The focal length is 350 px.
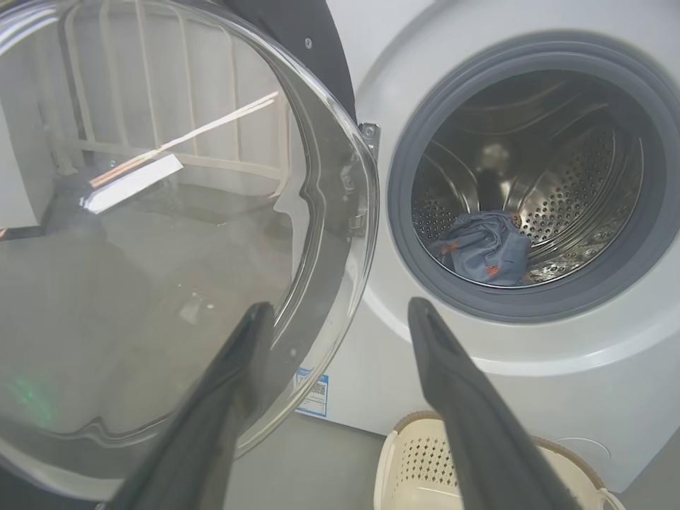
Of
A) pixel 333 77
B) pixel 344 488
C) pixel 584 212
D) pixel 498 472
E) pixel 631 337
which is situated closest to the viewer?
pixel 498 472

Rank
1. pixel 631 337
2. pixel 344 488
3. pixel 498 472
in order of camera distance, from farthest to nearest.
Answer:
pixel 344 488 → pixel 631 337 → pixel 498 472

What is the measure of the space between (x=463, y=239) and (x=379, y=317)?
0.218 meters

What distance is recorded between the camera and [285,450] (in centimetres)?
58.3

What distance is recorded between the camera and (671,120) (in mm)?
330

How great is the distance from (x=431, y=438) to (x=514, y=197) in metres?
0.506

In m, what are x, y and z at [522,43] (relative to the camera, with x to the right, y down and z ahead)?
(0.184, -0.214, 0.345)

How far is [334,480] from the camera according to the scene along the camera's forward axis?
539mm

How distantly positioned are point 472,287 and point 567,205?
1.222ft

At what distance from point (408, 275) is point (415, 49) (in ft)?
0.884

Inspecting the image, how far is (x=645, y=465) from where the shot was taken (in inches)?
18.77

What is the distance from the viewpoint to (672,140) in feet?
1.101

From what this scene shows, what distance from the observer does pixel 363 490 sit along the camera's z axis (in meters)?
0.530

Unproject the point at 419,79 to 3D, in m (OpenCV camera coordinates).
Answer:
(0.088, -0.192, 0.384)

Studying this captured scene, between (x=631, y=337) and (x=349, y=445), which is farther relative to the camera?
(x=349, y=445)

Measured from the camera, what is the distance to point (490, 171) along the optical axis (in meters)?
0.718

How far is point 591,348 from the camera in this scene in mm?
443

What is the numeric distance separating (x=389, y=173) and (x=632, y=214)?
0.983 feet

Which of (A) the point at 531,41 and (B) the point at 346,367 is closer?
(A) the point at 531,41

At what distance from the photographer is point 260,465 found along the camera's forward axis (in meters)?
0.556

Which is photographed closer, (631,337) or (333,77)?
(333,77)

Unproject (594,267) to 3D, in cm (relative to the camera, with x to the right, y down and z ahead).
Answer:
(33.3, 1.6, 43.3)

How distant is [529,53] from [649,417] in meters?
0.505
